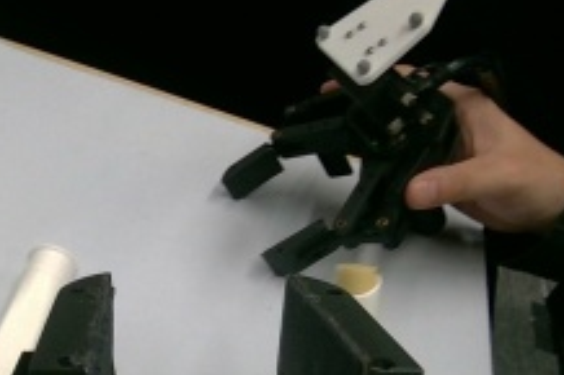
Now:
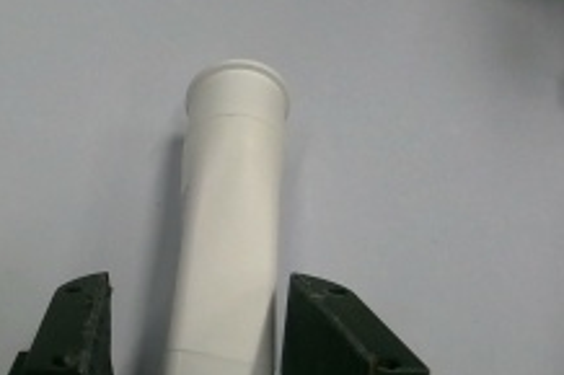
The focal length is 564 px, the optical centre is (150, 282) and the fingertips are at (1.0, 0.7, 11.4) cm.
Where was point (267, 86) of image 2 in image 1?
[60, 258]
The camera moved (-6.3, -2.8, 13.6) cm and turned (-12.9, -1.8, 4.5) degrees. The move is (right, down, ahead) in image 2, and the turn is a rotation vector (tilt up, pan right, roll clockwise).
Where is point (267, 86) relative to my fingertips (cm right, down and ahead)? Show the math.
Same point in image 1: (60, 258)
Lens distortion: small
With the camera's turn undone = (60, 258) rotated by (12.9, 1.8, -4.5) degrees = (69, 135)
Disparity in x = 69 − 267 = -198 px
Pixels from centre = 69 − 150 = -81 px
Depth = (focal length × move right − pixels from centre × move ahead) ÷ disparity = (564 × (-6.3) − (-81) × 13.6) ÷ (-198) = (-3553.2 − (-1101.6)) ÷ (-198) = -2451.6 ÷ (-198) = 12.4 cm
Right of the camera = (x − centre x) × depth ÷ focal length = (267 − 150) × 12.4 ÷ 564 = 2.6 cm
Down from the camera = (y − centre y) × depth ÷ focal length = (86 − 282) × 12.4 ÷ 564 = -4.3 cm
Offset = (right, down, depth) − fingertips = (2.6, -4.3, 12.4) − (1.0, 0.7, 11.4) = (1.6, -5.0, 1.0) cm
Between the fingers? no
